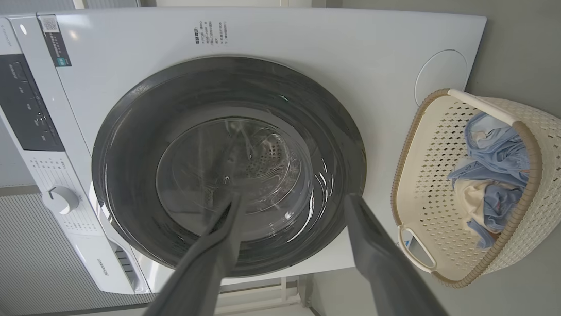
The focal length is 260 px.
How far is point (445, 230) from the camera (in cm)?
48.5
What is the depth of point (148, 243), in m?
0.476
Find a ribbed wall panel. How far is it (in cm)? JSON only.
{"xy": [20, 252], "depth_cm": 166.6}
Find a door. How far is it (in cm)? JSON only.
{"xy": [128, 144], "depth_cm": 37.6}
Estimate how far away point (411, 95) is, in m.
0.453
